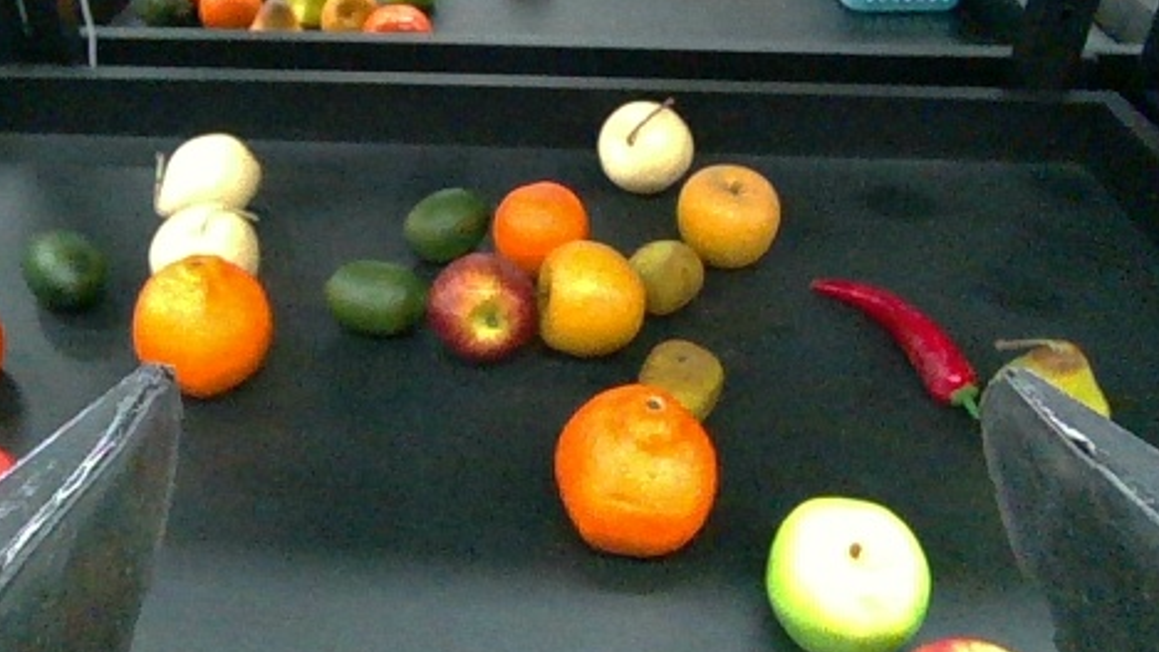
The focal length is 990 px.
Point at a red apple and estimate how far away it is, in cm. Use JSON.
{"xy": [481, 306], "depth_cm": 71.6}
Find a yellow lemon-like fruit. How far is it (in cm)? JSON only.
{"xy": [590, 296], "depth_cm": 72.1}
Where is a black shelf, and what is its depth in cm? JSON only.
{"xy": [447, 571], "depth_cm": 58.6}
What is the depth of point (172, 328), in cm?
67.9
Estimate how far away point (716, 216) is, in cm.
83.3
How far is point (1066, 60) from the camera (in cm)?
101.1
